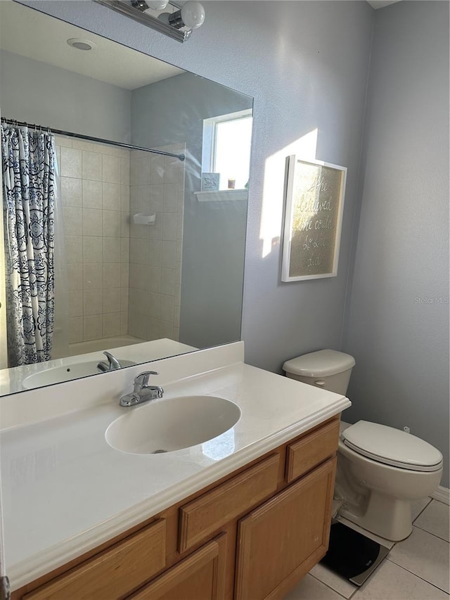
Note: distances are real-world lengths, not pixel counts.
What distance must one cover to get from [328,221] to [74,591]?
203 centimetres

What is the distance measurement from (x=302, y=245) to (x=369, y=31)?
1303 millimetres

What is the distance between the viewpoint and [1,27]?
1142 mm

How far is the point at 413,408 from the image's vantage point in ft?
8.21

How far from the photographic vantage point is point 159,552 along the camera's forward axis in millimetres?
1015

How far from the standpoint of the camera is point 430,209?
235 centimetres

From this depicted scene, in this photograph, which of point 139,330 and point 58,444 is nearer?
point 58,444

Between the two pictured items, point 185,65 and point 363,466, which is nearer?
point 185,65

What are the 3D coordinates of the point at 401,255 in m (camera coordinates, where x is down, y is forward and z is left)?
(-0.25, 2.47, -1.00)

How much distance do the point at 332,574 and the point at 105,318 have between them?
1.43 m

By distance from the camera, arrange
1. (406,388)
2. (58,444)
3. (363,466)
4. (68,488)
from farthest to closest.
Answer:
(406,388) > (363,466) > (58,444) > (68,488)

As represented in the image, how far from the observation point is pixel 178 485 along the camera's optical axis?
1.02 meters

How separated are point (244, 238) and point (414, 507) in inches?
67.7

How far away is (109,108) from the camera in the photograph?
1.39 meters

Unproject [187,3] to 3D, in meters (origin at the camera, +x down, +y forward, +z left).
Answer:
(-0.92, 1.36, 0.12)

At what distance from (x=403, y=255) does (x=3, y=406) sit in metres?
2.11

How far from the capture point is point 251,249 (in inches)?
77.1

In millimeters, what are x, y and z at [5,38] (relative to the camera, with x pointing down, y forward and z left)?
(-691, 1155, 578)

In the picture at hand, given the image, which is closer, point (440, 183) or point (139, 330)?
point (139, 330)

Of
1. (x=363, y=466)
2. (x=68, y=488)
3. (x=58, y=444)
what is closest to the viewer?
(x=68, y=488)

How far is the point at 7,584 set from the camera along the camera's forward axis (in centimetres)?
39

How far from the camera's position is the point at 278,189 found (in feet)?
6.64

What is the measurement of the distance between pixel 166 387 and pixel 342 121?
5.63 ft
